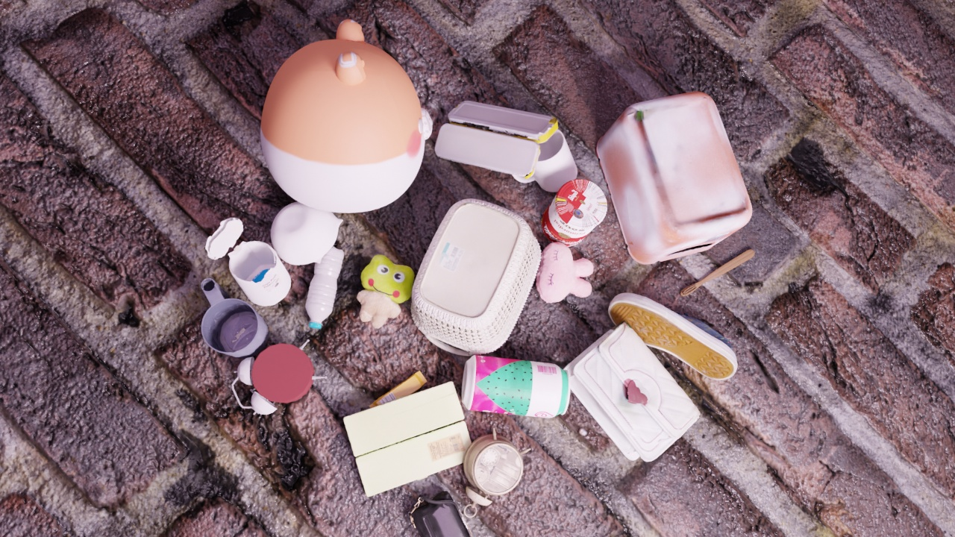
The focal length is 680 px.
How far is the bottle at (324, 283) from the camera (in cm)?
113.4
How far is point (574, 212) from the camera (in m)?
1.13
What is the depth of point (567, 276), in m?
1.16
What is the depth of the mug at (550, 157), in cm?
119.8
